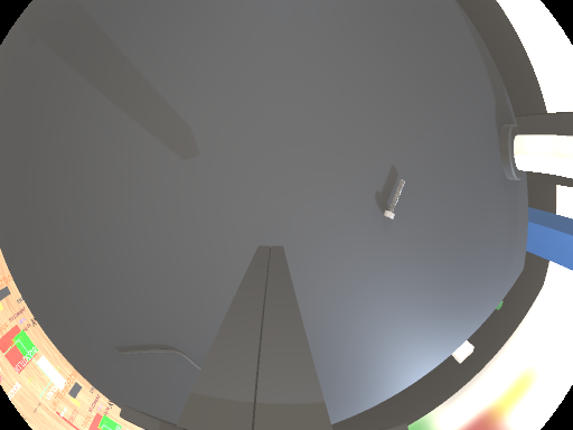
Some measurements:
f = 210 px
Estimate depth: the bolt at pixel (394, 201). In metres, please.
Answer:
Estimated at 0.166 metres.
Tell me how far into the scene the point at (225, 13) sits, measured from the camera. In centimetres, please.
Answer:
12.1 centimetres.
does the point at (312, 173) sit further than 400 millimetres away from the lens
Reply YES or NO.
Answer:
NO
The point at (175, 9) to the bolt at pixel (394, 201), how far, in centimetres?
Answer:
About 29.0 centimetres apart.
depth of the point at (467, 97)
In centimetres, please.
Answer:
Looks like 15.9 centimetres.
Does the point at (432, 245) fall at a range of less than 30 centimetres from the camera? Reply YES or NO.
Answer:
YES
